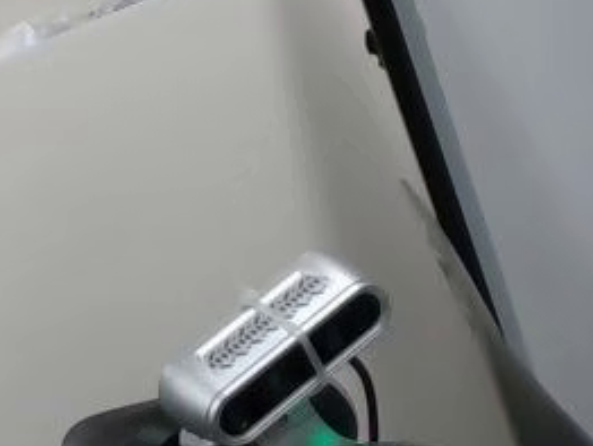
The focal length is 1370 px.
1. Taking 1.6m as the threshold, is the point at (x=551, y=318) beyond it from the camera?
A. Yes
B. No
B. No
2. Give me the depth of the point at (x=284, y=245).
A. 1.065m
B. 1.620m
A. 1.065m
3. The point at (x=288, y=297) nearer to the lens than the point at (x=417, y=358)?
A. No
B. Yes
B. Yes
